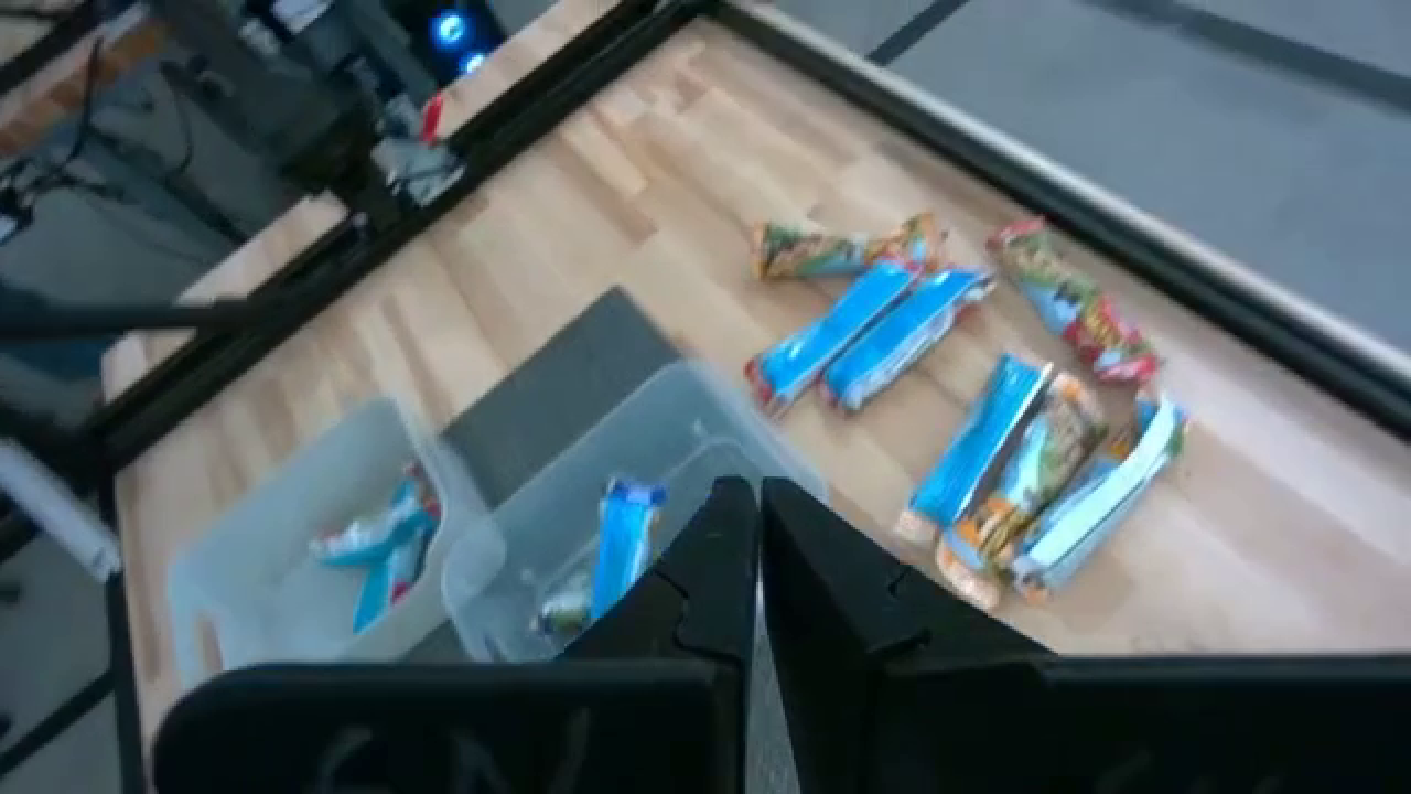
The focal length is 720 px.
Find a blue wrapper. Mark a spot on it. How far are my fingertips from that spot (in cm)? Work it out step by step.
Where the fingertips would meet: pixel (771, 516), depth ≈ 10.9 cm
Blue wrapper: pixel (913, 327), depth ≈ 44.4 cm
Forward = object depth − fingertip depth = 44.4 − 10.9 = 33.5 cm
Right of the fingertips ≈ 12.0 cm
Down from the fingertips ≈ -5.9 cm
Distance = √(forward² + right² + down²) = √(33.5² + 12.0² + (-5.9)²) = 36.1 cm
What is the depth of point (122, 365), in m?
0.754
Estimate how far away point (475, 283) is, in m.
0.634
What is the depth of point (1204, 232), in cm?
131.9
